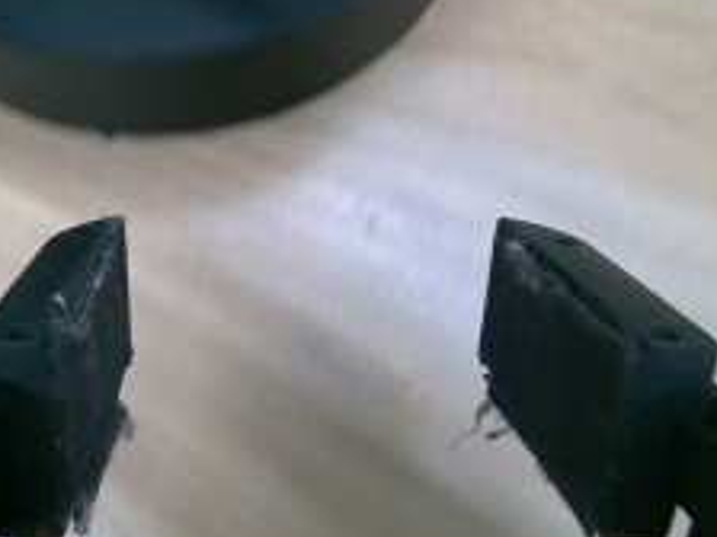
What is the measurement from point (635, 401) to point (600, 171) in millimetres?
88

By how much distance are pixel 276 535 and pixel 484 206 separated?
7.7 cm

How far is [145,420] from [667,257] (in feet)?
0.355

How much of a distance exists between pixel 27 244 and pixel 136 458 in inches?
1.95

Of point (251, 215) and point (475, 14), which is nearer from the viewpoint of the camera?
point (251, 215)

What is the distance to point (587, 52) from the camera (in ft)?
0.536

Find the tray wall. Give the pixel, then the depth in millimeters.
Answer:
(136, 71), 121 millimeters

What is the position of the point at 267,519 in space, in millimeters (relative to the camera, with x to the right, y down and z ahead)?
(-17, 45, 126)

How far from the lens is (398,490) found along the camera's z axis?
0.428 ft

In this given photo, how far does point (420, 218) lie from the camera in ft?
0.481

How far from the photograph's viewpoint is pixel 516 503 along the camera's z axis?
0.434 feet

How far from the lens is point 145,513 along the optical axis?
12.4 centimetres

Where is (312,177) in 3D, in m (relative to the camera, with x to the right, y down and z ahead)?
(-0.010, -0.019, 0.147)

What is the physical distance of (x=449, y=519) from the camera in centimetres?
13.0

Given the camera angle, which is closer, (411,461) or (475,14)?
(411,461)

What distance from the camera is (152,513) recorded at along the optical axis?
0.124 meters

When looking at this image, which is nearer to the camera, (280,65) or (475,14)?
(280,65)

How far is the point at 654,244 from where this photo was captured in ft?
0.494
